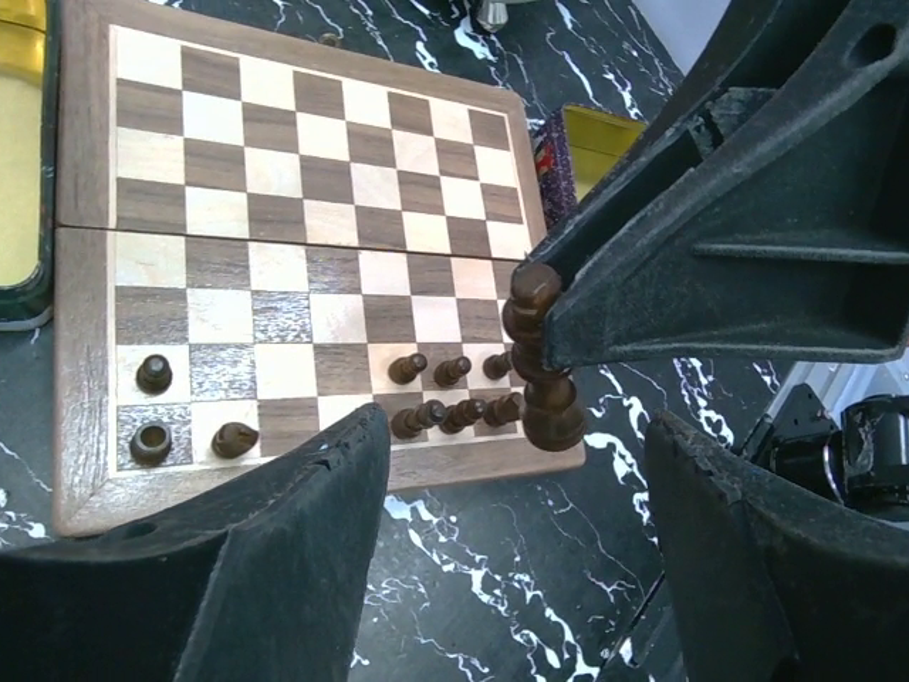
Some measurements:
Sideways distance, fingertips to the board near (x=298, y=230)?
It comes to 5.0 in to the left.
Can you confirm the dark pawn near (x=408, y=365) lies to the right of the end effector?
no
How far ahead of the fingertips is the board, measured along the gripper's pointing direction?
7.6 in forward.
